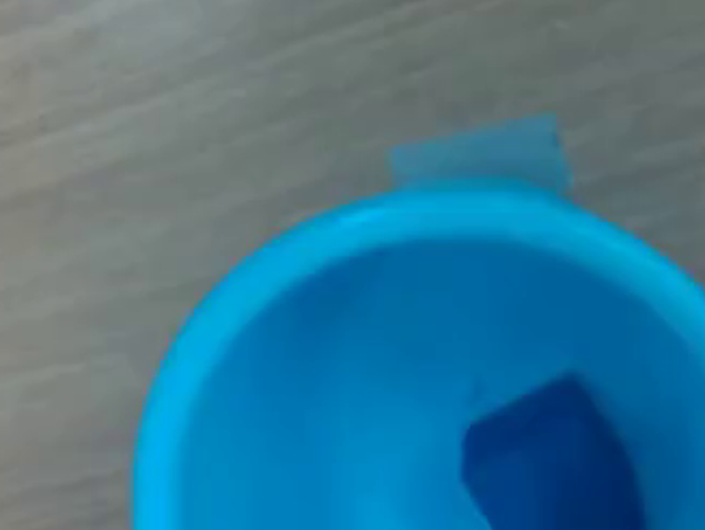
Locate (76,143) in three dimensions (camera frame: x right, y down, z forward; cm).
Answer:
(-5.6, -2.5, 26.8)

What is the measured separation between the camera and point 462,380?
0.26 m

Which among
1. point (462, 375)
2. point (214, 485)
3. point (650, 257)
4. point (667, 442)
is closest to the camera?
point (650, 257)

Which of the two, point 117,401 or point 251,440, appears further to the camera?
point 117,401

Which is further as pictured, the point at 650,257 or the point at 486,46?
the point at 486,46

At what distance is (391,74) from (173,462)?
0.10 metres

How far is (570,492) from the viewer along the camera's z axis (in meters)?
0.24

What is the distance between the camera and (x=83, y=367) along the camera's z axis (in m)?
0.28

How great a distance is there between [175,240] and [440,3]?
72 mm

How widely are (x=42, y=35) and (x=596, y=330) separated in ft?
0.41

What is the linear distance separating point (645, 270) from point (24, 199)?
0.14 meters

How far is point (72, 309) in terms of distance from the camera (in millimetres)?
276

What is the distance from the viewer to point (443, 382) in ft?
0.87

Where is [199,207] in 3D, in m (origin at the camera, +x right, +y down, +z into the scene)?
(-0.031, -0.012, 0.269)

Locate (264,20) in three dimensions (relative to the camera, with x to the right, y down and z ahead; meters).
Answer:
(-0.017, -0.048, 0.259)

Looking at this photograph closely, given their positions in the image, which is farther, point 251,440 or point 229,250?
point 229,250

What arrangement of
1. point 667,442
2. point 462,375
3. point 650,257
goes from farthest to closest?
point 462,375 > point 667,442 > point 650,257

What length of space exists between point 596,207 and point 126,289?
0.10 metres

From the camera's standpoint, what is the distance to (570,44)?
0.25m

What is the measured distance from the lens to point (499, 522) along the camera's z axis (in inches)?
9.49

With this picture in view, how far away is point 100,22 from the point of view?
0.862ft

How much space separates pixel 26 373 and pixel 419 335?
84mm

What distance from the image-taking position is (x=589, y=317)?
9.97 inches
